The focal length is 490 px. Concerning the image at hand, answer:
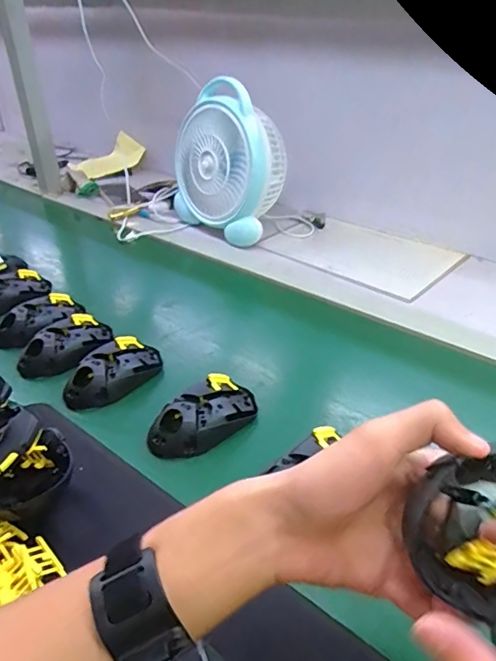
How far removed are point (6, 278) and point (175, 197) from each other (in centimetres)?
38.1

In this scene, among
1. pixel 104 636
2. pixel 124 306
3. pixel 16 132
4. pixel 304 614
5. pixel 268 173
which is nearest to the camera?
pixel 104 636

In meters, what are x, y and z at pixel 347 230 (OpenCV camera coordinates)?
(0.190, -0.191, 0.932)

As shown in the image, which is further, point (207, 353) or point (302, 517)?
point (207, 353)

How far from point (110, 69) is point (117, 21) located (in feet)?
0.39

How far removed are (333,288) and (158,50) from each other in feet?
2.42

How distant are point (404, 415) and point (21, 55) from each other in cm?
110.2

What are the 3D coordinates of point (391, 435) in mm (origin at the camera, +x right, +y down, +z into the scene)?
(69, 51, 234)

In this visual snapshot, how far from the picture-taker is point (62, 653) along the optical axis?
0.24 m

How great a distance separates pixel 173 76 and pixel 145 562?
4.777 feet

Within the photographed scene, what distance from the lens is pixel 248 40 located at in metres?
1.17

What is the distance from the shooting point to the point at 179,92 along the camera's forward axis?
1430mm

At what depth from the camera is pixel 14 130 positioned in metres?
1.81

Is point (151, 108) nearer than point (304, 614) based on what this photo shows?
No

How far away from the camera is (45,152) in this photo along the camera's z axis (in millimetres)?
1153

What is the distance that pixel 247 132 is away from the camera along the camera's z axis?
30.85 inches

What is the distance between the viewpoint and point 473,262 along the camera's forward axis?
82.2 centimetres

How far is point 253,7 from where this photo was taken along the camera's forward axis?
109.7 cm

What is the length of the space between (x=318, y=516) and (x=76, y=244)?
1.12m

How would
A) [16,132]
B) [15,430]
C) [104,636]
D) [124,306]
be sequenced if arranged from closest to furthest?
[104,636] → [15,430] → [124,306] → [16,132]

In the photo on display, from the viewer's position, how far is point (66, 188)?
3.748ft

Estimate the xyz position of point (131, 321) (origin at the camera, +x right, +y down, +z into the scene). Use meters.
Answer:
(-0.336, -0.026, 1.406)

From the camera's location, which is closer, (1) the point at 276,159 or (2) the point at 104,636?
(2) the point at 104,636
